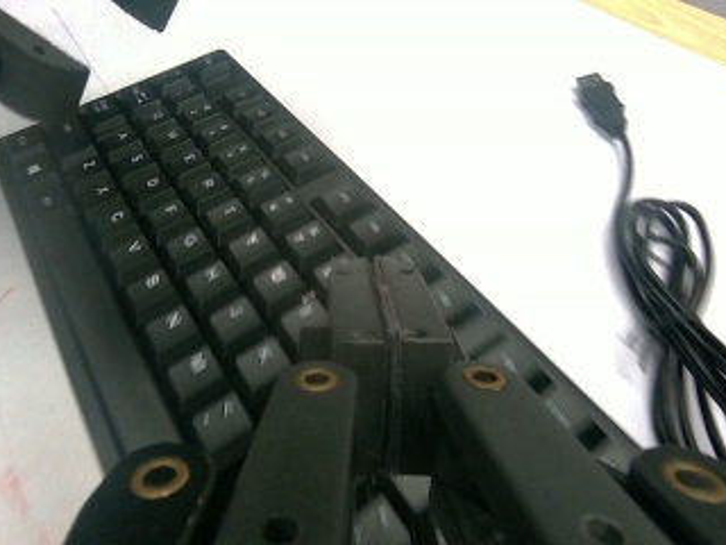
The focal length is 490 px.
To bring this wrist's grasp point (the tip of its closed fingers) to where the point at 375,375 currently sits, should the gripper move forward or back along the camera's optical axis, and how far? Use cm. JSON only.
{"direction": "back", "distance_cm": 3.1}

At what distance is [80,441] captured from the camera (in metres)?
0.15

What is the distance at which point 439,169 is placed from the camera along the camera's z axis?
234 mm

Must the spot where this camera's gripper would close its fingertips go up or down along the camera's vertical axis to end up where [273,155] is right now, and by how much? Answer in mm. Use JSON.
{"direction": "up", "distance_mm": 56}

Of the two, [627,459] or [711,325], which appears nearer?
[627,459]

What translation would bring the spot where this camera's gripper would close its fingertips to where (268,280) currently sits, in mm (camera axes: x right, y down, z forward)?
(-33, -4, 54)

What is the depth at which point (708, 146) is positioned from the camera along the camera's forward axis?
0.822 ft

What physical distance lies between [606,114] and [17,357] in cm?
28.1

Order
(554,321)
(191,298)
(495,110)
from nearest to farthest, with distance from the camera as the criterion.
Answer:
1. (191,298)
2. (554,321)
3. (495,110)

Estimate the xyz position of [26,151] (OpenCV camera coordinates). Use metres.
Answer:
(-0.151, -0.055, 0.209)

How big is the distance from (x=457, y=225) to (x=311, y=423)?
0.16 metres

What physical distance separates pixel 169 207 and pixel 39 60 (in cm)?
6.8

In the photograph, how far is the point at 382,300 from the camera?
0.10 metres

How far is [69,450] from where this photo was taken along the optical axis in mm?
151

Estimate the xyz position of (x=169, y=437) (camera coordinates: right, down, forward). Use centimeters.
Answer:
(-5.6, 4.7, 13.7)

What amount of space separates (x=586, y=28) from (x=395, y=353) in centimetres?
31.2

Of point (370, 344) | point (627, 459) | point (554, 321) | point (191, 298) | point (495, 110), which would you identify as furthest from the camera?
point (495, 110)

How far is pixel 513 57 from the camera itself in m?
0.29

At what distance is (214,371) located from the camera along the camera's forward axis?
0.15 metres

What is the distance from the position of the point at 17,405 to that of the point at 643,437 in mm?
207

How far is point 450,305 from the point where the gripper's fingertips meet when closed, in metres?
0.06

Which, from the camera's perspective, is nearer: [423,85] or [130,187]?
[130,187]

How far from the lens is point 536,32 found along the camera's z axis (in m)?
0.31

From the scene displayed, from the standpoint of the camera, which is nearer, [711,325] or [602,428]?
[602,428]

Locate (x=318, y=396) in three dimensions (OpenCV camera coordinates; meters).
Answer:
(-0.006, 0.017, 0.067)

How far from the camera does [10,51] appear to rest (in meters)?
0.13

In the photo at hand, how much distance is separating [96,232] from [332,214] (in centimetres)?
9.1
